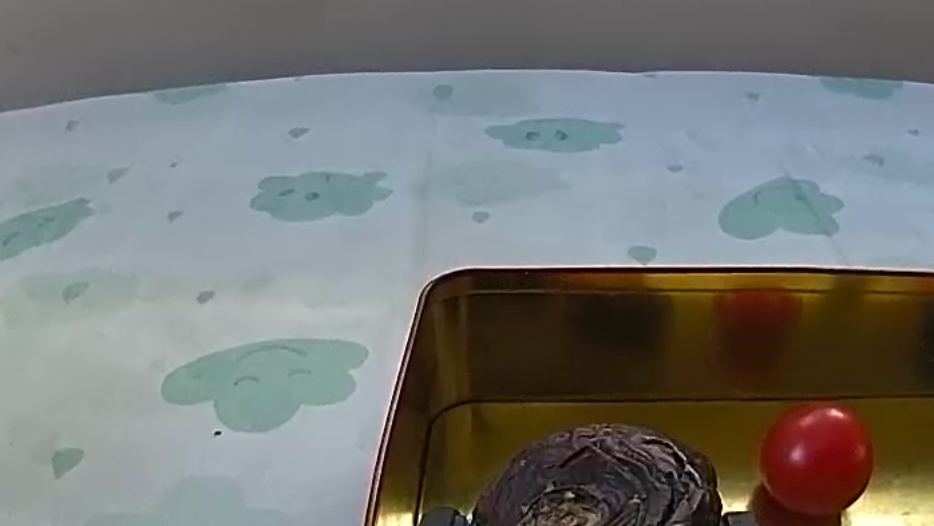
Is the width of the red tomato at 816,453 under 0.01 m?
No
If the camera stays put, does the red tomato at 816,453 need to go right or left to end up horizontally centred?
left
